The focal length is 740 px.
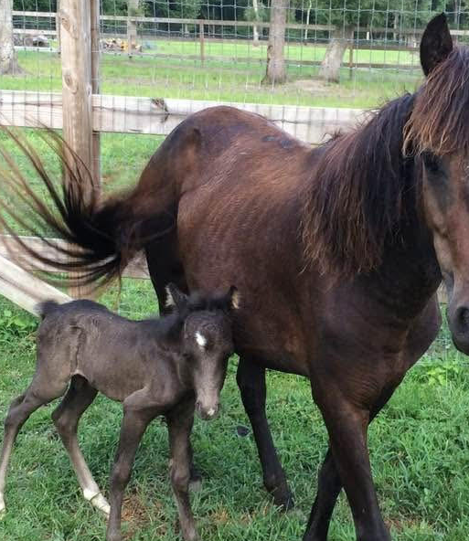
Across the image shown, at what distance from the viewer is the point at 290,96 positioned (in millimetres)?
8167

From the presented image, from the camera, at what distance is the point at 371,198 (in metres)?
2.42

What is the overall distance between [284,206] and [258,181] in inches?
15.1

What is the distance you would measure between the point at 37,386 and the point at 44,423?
825 millimetres

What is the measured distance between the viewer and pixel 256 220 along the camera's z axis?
10.5 ft

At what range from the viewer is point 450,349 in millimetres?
4779

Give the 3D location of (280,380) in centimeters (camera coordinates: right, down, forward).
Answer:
(30, 72, 476)

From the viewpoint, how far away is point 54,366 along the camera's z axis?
11.1 ft

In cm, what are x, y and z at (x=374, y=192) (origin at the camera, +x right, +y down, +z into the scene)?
(46, -25, 241)

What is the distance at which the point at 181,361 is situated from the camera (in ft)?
9.85

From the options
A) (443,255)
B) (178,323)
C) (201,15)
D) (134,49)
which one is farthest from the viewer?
(134,49)

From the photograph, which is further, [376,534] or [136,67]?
[136,67]

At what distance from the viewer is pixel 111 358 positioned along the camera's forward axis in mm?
3280

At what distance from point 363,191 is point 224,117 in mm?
1721

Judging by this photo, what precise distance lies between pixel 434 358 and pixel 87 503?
2.39m

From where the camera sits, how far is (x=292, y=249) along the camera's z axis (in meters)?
2.93

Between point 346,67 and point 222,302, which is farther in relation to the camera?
point 346,67

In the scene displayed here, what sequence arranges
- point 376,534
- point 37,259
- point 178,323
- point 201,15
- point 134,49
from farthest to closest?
1. point 134,49
2. point 201,15
3. point 37,259
4. point 178,323
5. point 376,534

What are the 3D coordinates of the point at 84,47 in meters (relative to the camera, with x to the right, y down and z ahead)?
(-0.86, -1.28, 4.43)

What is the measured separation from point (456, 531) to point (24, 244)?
2600mm

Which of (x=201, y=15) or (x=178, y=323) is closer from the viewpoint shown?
(x=178, y=323)

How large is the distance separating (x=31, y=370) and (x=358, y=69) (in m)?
4.43

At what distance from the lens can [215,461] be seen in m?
3.97
